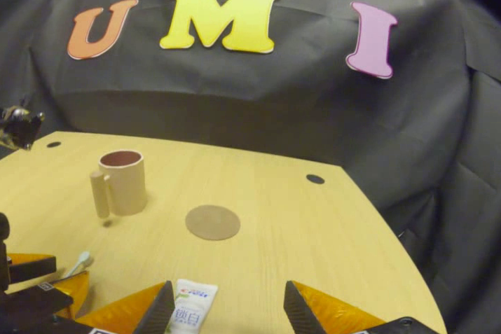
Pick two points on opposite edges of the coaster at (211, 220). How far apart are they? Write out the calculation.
Real size ≈ 8.7 cm
Edge pixels: (186, 222), (239, 222)
Size in pixels = 239 - 186 = 53 px
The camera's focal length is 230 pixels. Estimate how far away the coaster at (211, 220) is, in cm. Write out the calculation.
Distance from the camera = focal length * real size / size in pixels = 230 * 8.7 / 53 = 37.8 cm
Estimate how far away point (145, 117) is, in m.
0.622
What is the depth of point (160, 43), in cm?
52.2
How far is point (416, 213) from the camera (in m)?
0.674
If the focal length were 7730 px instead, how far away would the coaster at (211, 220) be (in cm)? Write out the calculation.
Distance from the camera = focal length * real size / size in pixels = 7730 * 8.7 / 53 = 1268.9 cm
